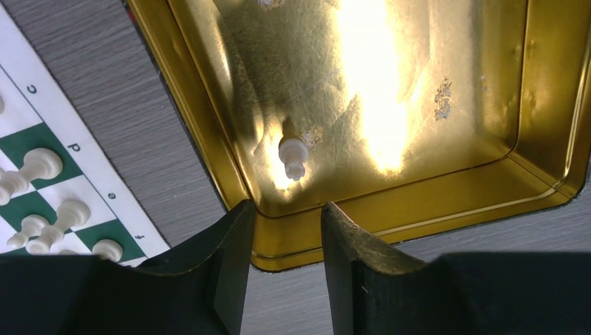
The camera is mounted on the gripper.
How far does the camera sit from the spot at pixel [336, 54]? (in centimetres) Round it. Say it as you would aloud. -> sixteen centimetres
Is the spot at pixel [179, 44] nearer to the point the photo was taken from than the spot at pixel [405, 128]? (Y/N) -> Y
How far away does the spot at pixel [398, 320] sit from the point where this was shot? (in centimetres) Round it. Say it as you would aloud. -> five centimetres
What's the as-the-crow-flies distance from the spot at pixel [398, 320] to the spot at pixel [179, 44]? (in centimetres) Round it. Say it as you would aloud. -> fifteen centimetres
